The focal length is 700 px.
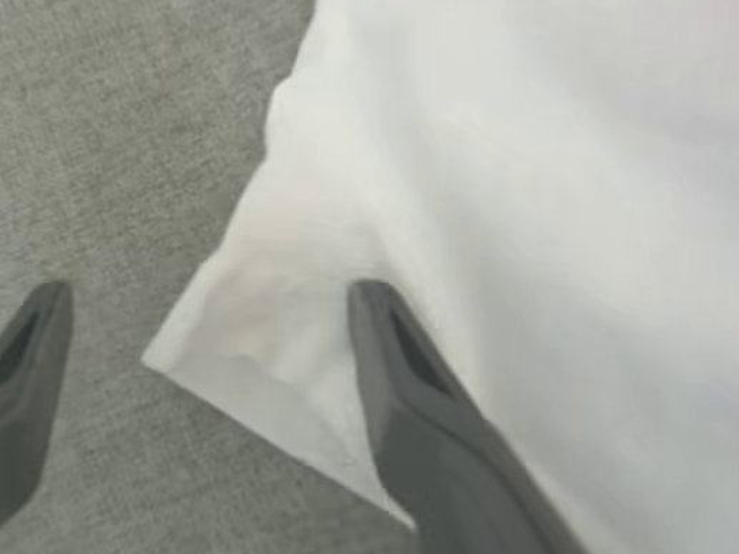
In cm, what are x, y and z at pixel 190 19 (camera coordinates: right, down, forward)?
(-2.9, -4.3, 11.1)

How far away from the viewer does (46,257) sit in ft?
0.338

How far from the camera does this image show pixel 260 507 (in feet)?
0.333

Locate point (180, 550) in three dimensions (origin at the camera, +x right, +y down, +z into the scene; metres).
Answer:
(-0.027, 0.040, 0.100)

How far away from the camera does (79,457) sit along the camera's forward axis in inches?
3.93

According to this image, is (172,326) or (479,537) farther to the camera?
(172,326)

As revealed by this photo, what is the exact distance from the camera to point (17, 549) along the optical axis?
0.321 feet

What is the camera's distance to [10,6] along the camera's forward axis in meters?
0.110

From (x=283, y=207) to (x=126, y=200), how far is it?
25 millimetres

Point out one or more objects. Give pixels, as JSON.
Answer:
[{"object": "white sleeve", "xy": [578, 236]}]

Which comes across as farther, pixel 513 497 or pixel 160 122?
pixel 160 122

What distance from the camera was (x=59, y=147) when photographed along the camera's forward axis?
106mm

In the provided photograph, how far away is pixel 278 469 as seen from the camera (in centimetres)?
10.2

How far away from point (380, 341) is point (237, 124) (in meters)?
0.043

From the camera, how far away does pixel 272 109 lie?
108 millimetres

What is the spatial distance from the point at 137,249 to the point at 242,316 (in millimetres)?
19
